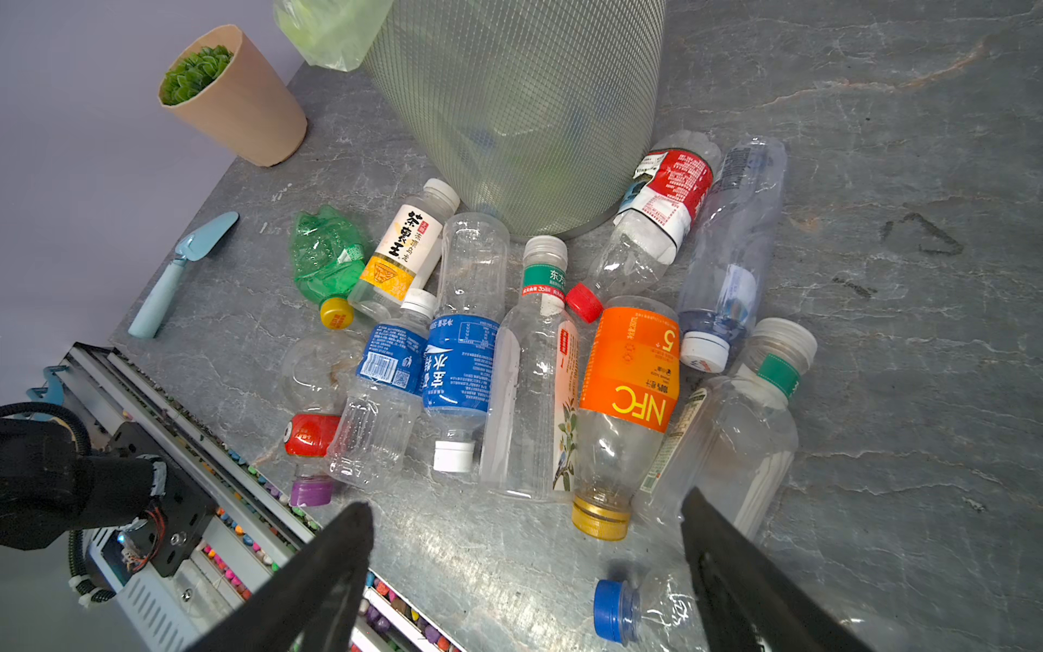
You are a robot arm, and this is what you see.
> Horizontally speaking, is the crushed green bottle at (327, 243) between the orange-label bottle at (632, 383) and the left edge of the image?
yes
> In standard pixel coordinates, does the orange-label bottle at (632, 383) have a smaller x-coordinate than the crushed green bottle at (327, 243)?
no
> Using screen coordinates where y increases downward, is the dy needed to move a cursor from the orange-label bottle at (632, 383) to the crushed green bottle at (327, 243) negative or positive?
negative
> If you swept your eyes up from the bottom edge of the picture, which of the crushed green bottle at (327, 243) or the orange-label bottle at (632, 383) would you come to first?
the orange-label bottle
> Which fits the blank to make this false, farther from or closer to: 'the crushed green bottle at (327, 243) is ___ the camera than the orange-label bottle at (632, 383)'?
closer to
> If a function returns true when its first argument is farther from the camera, does `check(the crushed green bottle at (327, 243), the orange-label bottle at (632, 383))` return true?
yes
